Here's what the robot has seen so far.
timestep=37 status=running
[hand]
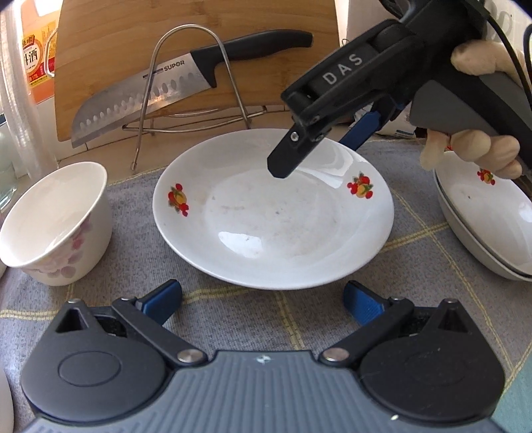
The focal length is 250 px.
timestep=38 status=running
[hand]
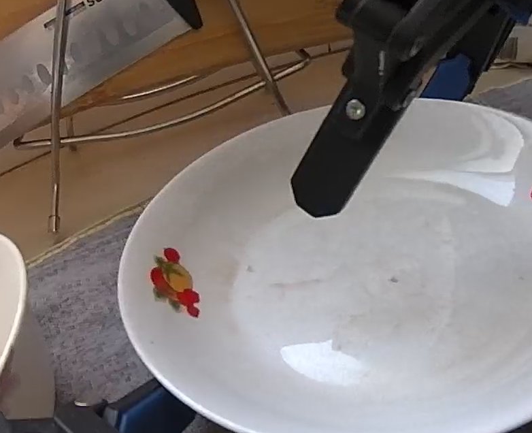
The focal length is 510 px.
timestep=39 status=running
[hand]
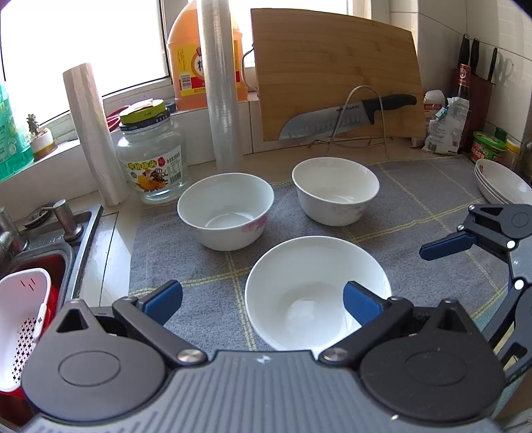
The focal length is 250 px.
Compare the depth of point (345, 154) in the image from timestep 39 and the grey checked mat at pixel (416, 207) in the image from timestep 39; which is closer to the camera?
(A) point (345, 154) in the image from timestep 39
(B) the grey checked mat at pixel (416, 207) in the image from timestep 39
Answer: (B)
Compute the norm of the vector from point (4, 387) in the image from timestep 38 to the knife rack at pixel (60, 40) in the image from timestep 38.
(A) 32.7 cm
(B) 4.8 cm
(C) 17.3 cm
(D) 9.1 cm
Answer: (C)
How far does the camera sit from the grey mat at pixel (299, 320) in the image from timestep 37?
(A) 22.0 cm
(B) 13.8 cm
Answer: (B)
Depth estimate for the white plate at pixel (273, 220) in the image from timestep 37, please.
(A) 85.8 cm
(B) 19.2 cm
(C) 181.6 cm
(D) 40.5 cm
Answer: (B)
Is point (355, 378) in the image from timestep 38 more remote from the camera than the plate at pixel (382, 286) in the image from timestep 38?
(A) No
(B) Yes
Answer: (A)
